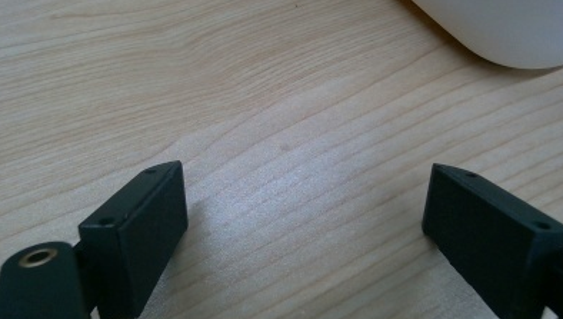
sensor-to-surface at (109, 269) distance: 0.061 m
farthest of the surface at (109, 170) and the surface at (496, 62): the surface at (496, 62)
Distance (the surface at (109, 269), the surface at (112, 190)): 0.051 m
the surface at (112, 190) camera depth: 0.105 m
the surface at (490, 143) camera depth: 0.119 m
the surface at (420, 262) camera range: 0.097 m
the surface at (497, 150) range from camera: 0.117 m
